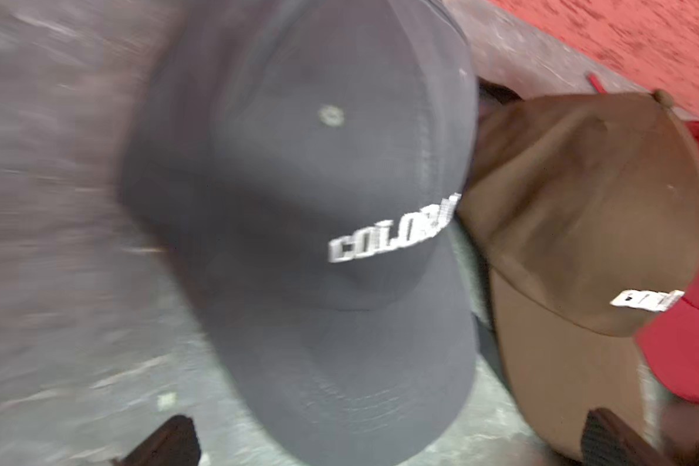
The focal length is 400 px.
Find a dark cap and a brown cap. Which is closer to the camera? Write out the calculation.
Dark cap: at (298, 152), depth ~ 14.3 cm
Brown cap: at (584, 211), depth ~ 22.4 cm
Comparison: 14.3 < 22.4
Closer to the camera: dark cap
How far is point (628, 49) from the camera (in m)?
0.508
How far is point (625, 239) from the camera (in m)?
0.229
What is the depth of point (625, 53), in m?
0.513
